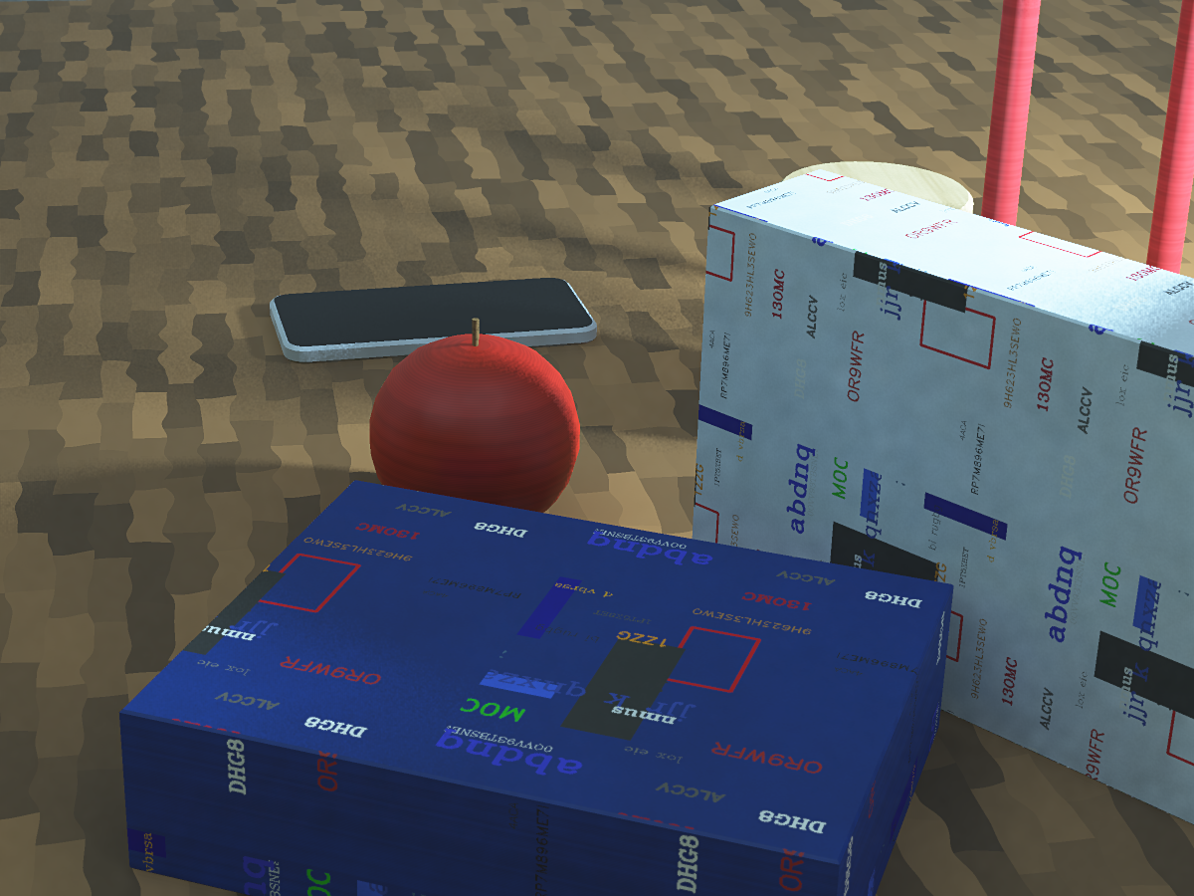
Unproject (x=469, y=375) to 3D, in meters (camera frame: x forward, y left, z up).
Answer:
(0.827, 0.046, 0.026)

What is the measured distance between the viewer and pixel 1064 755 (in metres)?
0.73

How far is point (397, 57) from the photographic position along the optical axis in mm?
1474

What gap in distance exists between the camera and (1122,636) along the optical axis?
697mm

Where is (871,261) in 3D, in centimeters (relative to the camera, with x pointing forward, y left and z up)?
(72.2, -8.6, 5.9)

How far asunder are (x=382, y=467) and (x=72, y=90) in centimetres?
63.6

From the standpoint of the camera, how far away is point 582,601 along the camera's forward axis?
706 millimetres

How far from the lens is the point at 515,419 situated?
2.700 feet

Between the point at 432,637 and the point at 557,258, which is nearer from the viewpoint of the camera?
the point at 432,637

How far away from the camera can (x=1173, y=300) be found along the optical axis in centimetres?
69.3

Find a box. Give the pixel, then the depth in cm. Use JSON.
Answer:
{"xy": [536, 714], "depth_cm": 64.5}

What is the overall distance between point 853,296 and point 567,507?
19.5 centimetres

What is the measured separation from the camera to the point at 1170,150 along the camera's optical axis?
1062mm

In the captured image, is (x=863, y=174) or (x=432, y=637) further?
(x=863, y=174)

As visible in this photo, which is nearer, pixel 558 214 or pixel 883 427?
pixel 883 427

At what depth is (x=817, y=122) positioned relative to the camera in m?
1.37

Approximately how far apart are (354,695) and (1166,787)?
0.823 feet

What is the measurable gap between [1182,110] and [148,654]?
551 millimetres
